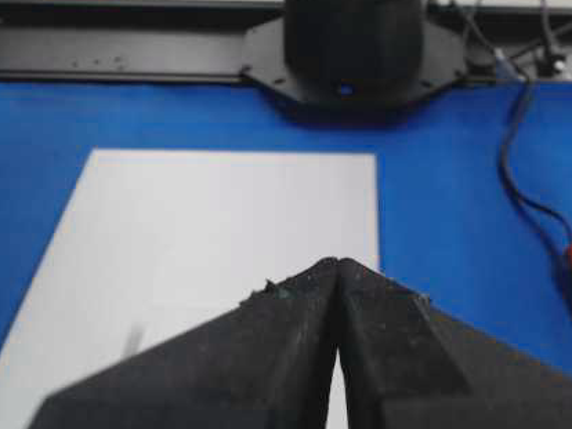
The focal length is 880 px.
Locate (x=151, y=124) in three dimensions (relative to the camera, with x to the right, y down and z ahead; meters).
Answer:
(-0.110, -0.073, 0.729)

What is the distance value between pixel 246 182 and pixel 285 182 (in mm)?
28

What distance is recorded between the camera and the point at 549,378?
0.282 feet

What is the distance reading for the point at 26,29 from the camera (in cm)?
89.2

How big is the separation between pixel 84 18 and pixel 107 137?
0.773ft

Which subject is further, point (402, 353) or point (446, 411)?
point (402, 353)

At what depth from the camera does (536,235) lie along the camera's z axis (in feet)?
1.917

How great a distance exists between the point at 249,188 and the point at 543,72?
29.9cm

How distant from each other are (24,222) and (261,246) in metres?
0.168

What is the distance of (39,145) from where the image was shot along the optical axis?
705 millimetres

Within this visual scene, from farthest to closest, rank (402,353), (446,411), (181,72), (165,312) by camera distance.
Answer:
(181,72), (165,312), (402,353), (446,411)

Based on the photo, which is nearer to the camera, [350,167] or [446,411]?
[446,411]

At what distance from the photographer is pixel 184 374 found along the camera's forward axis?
0.087 metres

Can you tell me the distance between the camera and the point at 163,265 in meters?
0.563

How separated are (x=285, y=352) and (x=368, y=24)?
614 millimetres

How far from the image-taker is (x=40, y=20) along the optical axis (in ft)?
2.967

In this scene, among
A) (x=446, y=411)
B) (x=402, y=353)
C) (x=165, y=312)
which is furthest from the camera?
(x=165, y=312)

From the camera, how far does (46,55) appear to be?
83.7cm

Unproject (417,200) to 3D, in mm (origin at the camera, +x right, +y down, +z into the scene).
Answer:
(94, -10, 624)

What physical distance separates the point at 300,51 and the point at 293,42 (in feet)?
0.035

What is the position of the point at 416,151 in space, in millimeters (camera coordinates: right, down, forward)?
(102, -50, 683)

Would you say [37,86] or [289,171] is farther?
[37,86]

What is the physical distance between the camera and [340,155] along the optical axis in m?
0.683
